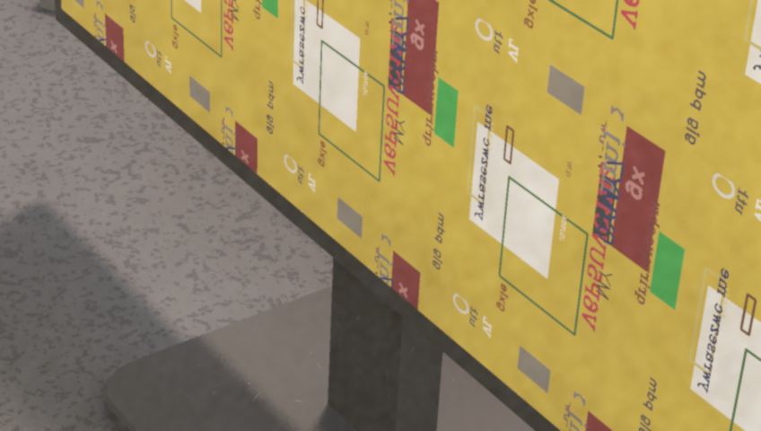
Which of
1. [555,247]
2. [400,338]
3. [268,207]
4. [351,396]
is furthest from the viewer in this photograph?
[268,207]

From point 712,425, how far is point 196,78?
35.4cm

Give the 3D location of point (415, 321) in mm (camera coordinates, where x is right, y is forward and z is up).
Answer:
(15, 811, -46)

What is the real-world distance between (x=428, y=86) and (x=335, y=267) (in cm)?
15.4

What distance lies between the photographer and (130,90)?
118.9 cm

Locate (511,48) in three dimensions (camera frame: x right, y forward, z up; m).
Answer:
(0.048, 0.695, 0.062)

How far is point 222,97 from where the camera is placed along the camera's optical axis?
2.942 ft

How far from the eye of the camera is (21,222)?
1.060 m

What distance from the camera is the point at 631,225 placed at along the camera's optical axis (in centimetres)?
66.7

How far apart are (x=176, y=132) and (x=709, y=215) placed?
0.572m

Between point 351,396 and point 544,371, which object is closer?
point 544,371

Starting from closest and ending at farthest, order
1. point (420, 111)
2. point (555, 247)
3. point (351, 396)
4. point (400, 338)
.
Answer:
point (555, 247) → point (420, 111) → point (400, 338) → point (351, 396)

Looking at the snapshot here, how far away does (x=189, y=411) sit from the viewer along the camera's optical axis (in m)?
0.913

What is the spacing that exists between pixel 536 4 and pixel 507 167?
2.89 inches

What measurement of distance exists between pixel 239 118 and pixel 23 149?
0.912 ft

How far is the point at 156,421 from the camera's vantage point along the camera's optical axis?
2.971 ft

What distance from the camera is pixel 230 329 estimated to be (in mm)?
969

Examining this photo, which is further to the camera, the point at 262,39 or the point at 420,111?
the point at 262,39

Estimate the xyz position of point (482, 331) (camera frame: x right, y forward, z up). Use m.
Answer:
(0.042, 0.769, -0.048)

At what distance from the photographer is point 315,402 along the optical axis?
36.33 inches

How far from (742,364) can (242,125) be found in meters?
0.326

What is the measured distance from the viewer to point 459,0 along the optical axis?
0.713 meters

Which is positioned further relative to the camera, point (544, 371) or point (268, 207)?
point (268, 207)
